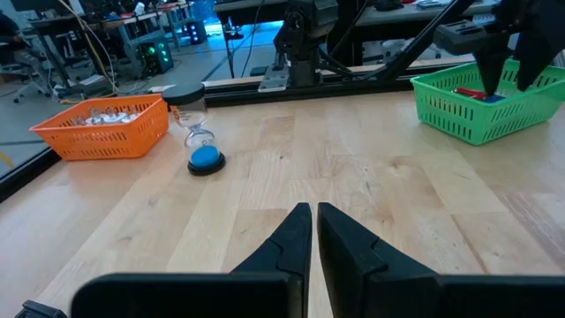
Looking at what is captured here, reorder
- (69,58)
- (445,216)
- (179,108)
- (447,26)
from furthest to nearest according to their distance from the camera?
(69,58)
(447,26)
(179,108)
(445,216)

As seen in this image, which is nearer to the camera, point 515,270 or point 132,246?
point 515,270

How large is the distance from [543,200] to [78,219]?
17.25 inches

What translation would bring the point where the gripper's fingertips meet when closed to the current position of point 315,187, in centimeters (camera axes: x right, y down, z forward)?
(2.1, 0.7, 18.2)

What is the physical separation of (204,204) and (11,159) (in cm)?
288.8

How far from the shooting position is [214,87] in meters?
0.573

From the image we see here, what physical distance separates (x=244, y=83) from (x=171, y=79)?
10.179ft

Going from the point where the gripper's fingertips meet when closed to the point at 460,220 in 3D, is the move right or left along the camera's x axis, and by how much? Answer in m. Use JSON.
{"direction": "right", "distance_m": 0.134}

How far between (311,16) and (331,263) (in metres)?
0.434

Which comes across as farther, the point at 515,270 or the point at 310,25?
the point at 310,25

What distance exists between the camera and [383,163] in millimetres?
314

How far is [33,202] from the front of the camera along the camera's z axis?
1.081ft

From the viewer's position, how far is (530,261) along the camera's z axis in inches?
7.66

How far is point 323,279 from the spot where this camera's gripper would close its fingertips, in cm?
11.5

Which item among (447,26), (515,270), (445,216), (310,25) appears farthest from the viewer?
(310,25)

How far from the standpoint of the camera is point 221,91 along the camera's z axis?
1.838ft

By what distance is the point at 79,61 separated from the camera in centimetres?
372.2

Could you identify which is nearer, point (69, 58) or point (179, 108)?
point (179, 108)

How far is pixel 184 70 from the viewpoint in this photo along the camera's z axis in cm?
359.0

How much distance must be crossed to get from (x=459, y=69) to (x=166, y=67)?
4.066 m

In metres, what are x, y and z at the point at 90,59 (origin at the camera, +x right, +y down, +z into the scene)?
(-2.511, -1.321, 3.657)

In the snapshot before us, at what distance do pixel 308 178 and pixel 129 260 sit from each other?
0.182 m

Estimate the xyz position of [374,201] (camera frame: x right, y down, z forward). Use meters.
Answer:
(0.083, 0.037, 0.264)

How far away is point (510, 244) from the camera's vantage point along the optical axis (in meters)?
0.207

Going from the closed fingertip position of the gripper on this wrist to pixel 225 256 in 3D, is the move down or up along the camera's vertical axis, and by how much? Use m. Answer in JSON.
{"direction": "down", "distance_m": 0.057}

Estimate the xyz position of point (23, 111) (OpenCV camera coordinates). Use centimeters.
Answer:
(-306.4, -58.8, 331.7)

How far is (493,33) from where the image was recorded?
0.309m
